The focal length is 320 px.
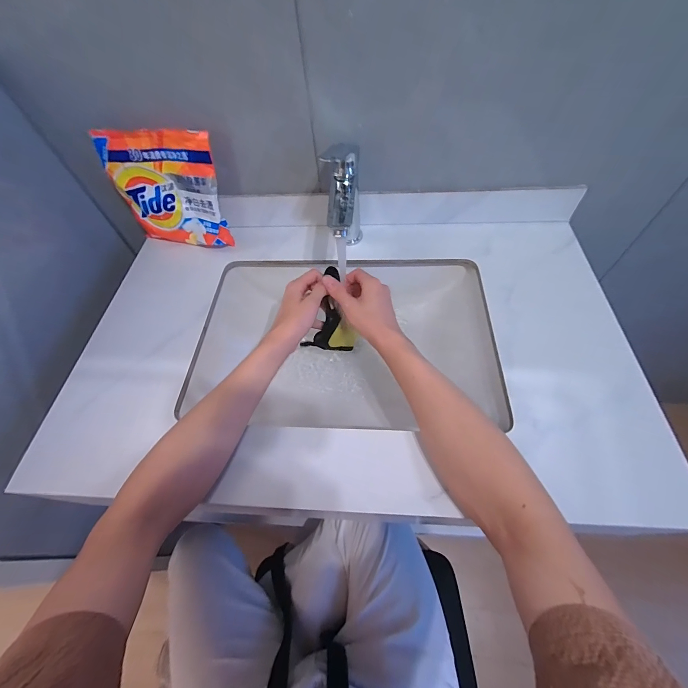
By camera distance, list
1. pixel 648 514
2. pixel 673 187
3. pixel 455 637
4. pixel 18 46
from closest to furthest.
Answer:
pixel 648 514 → pixel 18 46 → pixel 673 187 → pixel 455 637

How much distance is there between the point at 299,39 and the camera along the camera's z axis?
0.41 metres

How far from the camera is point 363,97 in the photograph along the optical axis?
458 millimetres

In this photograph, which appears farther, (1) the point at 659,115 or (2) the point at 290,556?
(2) the point at 290,556

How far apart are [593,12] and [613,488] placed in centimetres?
55.4

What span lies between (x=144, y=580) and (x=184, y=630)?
348 mm

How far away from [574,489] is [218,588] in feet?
1.91

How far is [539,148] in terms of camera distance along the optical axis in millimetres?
502

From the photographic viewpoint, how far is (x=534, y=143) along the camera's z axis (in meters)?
0.50

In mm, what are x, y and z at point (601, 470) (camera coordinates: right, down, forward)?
(296, 145, 370)

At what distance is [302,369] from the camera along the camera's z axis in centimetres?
58.3

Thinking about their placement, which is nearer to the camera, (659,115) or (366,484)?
(366,484)

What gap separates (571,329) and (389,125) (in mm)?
404

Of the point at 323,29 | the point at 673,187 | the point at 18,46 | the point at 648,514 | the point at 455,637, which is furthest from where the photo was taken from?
the point at 455,637

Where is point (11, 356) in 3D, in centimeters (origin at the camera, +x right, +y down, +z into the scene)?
(-49.6, 1.9, 47.9)

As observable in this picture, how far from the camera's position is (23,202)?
1.644 feet

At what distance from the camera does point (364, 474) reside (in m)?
0.39

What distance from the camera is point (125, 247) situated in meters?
0.67

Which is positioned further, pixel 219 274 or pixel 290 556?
pixel 290 556

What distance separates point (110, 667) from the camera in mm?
232

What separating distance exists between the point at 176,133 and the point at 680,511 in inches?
31.45

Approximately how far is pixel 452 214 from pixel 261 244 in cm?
35.6

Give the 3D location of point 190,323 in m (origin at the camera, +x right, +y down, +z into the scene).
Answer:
(-0.241, -0.033, 0.505)
